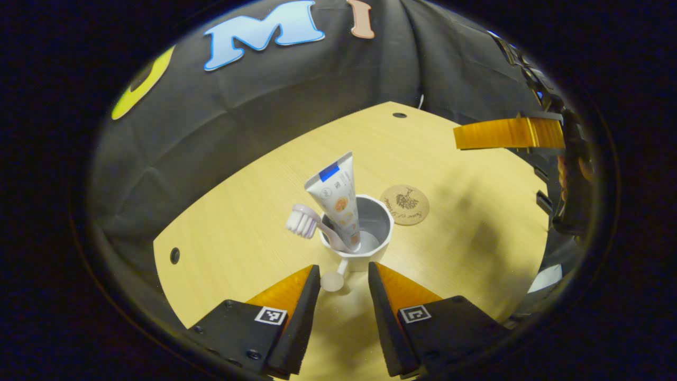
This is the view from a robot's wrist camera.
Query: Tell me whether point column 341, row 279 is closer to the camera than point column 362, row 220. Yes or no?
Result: yes
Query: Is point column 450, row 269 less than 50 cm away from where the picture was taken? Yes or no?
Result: yes
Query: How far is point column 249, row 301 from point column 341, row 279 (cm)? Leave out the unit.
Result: 8.6
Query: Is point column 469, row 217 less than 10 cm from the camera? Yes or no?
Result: no
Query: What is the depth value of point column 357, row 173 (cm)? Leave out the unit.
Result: 37.3
